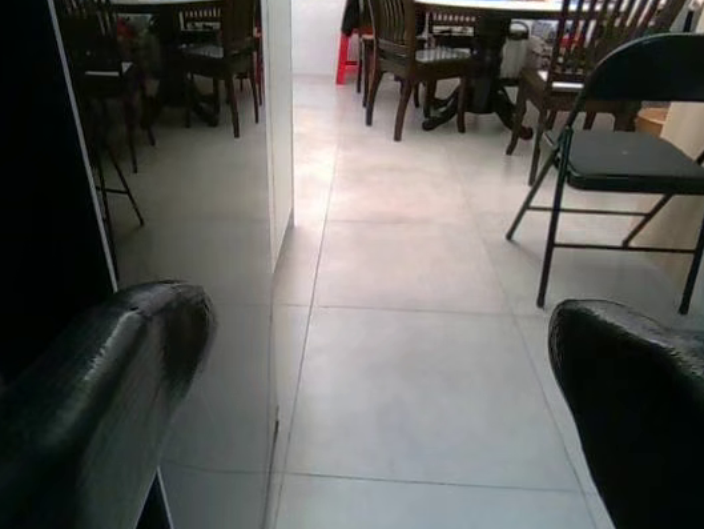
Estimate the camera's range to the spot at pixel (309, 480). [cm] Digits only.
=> 97.6
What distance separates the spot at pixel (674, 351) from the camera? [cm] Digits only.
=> 7.4
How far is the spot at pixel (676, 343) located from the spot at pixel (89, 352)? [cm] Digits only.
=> 7.7
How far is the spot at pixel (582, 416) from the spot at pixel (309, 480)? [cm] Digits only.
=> 96.1
